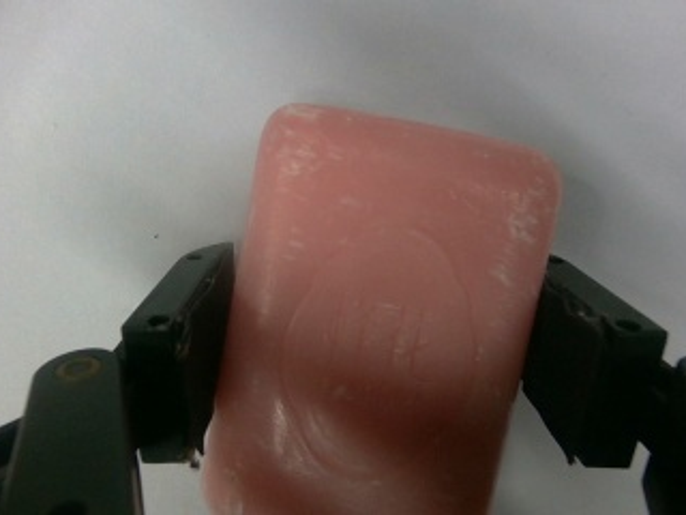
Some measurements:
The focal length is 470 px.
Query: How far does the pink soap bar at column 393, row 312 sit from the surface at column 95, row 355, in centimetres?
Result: 4.3 cm
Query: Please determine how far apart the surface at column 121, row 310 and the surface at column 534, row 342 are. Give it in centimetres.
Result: 9.0 cm
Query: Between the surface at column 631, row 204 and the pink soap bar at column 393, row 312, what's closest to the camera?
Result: the pink soap bar at column 393, row 312
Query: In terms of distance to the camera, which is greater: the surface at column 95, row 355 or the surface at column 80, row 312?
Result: the surface at column 80, row 312
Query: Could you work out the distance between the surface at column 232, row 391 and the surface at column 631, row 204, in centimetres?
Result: 9.9 cm
